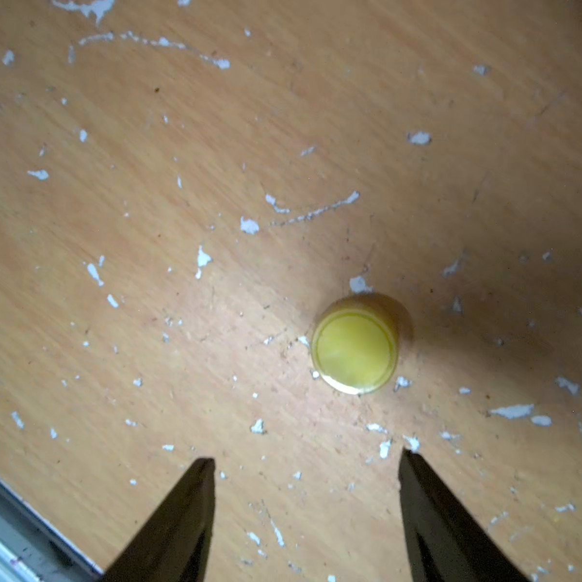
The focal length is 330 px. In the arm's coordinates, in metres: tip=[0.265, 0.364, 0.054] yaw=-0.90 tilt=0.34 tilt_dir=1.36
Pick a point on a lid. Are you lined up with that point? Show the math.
Lid: pixel (355, 348)
Where the gripper would land: (325, 391)
Gap right in the picture ≈ 0.012 m
Gap up in the picture ≈ 0.023 m
Picture right, in the arm's axes = (cos(yaw), sin(yaw)) = (cos(-0.90), sin(-0.90)) = (0.622, -0.783)
Picture up, in the arm's axes = (-sin(yaw), cos(yaw)) = (0.783, 0.622)
Move = gap right × picture right + gap up × picture up = 0.012 × (0.622, -0.783) + 0.023 × (0.783, 0.622) = (0.025, 0.005) m
New position = tip + move = (0.265, 0.364) + (0.025, 0.005) = (0.290, 0.369) m
Length of the move = √(0.025² + 0.005²) = 0.025 m
Lined up (within 0.02 m)? 0.025 ≥ 0.02, so no
